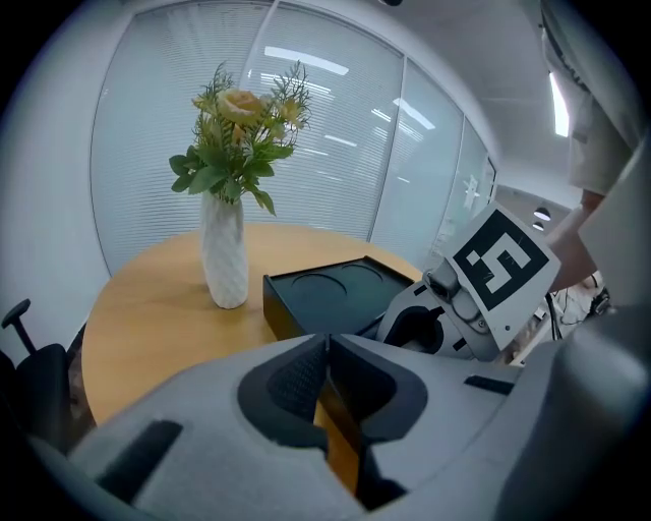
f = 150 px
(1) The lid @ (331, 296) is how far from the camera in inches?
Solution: ~8.7 inches.
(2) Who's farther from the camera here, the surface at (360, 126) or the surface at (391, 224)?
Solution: The surface at (391, 224).
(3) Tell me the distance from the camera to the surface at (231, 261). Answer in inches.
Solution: ~7.9 inches.
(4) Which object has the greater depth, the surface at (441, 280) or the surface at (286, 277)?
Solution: The surface at (286, 277).
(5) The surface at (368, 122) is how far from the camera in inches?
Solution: ~31.9 inches.
